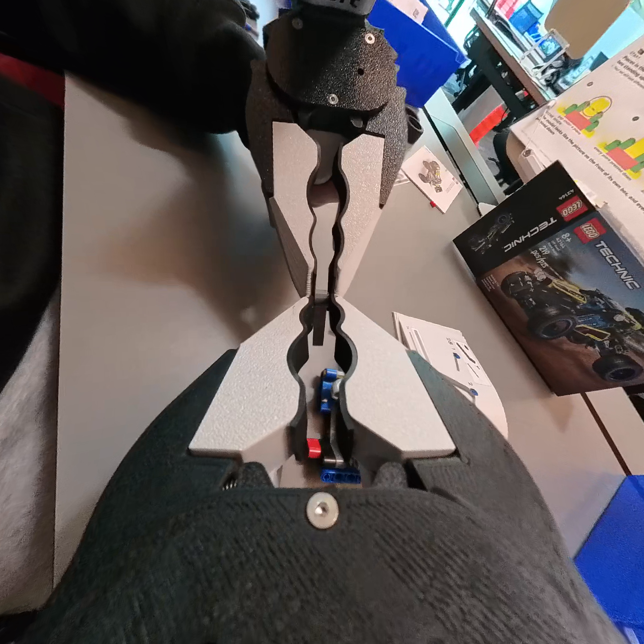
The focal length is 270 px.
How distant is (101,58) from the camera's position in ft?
0.689

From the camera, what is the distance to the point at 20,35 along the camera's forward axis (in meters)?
0.199

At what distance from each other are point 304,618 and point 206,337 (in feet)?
0.554

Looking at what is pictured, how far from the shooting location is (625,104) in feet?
1.208

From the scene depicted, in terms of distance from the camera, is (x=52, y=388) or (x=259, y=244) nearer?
(x=52, y=388)

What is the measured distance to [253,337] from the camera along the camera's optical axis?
0.100 metres

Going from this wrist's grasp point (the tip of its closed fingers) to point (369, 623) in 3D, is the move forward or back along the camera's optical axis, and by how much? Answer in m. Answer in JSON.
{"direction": "back", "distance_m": 0.115}

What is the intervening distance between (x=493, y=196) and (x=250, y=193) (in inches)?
22.26

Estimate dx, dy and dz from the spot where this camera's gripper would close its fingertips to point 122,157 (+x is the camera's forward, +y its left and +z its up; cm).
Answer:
(5.7, 15.4, 11.3)

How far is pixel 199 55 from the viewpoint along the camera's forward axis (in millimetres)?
198

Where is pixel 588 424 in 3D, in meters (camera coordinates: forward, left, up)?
(0.381, -0.375, -0.144)

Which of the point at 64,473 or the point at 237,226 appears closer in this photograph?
the point at 64,473

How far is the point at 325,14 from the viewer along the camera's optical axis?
0.147m

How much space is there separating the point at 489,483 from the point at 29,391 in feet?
0.786

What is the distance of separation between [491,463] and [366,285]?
0.232m

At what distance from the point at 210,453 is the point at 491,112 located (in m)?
3.392

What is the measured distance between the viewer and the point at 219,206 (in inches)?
9.22

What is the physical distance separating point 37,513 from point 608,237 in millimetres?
517

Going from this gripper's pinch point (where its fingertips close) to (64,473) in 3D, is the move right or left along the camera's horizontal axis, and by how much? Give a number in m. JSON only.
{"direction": "left", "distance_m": 0.123}

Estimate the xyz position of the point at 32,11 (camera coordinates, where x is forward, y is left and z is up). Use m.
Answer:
(0.189, 0.203, 0.217)

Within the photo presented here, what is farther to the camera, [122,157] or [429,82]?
[429,82]

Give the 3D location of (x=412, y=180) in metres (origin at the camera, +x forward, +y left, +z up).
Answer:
(0.428, -0.143, 0.224)

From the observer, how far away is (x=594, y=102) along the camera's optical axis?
387 mm

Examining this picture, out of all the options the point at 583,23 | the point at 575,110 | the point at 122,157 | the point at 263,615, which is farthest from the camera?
the point at 583,23

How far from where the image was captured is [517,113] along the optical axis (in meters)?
1.586

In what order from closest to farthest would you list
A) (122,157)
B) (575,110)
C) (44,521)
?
(44,521), (122,157), (575,110)

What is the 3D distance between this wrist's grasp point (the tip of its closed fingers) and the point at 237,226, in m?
0.130
